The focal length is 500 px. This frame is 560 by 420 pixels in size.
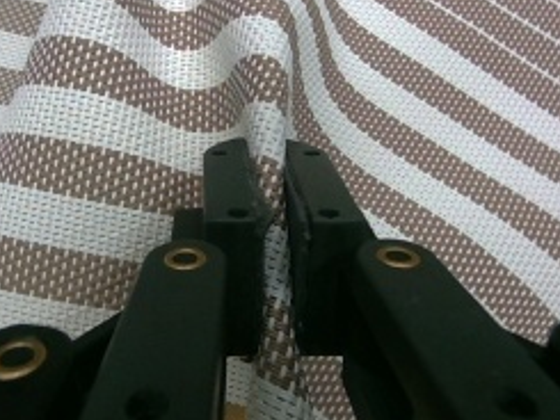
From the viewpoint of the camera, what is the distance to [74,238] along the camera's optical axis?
116mm

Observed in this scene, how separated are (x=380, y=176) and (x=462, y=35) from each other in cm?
6.6

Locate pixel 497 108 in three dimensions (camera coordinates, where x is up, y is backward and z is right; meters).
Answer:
(0.035, -0.176, 0.073)

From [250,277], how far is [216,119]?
0.186 ft

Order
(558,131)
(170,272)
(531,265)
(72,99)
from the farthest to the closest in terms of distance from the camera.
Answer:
(558,131) → (531,265) → (72,99) → (170,272)

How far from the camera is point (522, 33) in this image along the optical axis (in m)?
0.186

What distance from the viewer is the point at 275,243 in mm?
100

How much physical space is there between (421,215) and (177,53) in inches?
3.41

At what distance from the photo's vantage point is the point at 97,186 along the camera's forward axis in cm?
11.7

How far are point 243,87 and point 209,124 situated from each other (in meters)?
0.017

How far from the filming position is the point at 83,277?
11.7cm

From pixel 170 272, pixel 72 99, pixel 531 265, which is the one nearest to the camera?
pixel 170 272

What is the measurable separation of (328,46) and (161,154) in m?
0.076

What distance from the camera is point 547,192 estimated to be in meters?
0.165

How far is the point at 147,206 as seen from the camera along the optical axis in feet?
0.395

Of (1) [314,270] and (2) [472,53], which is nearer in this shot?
(1) [314,270]

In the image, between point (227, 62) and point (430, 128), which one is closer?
point (227, 62)

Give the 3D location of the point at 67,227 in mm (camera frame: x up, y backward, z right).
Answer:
(-4, -116, -52)

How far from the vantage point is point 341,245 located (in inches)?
3.40

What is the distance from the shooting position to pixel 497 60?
0.597 ft

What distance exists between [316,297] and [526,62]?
0.461 ft

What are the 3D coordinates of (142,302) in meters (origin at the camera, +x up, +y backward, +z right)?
(-0.013, -0.067, -0.019)

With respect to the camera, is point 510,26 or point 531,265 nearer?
point 531,265
